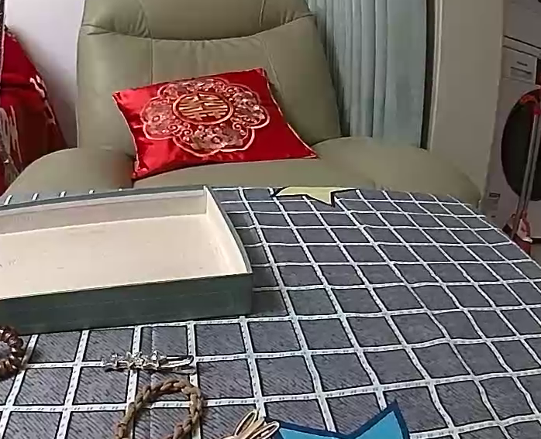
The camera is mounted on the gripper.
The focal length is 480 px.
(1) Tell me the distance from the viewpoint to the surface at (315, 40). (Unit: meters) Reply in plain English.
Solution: By my estimate, the surface at (315, 40) is 1.48 m from the camera.
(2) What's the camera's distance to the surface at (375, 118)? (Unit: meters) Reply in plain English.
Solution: From where the picture was taken, the surface at (375, 118) is about 1.41 m away.
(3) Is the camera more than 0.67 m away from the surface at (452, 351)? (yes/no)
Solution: no
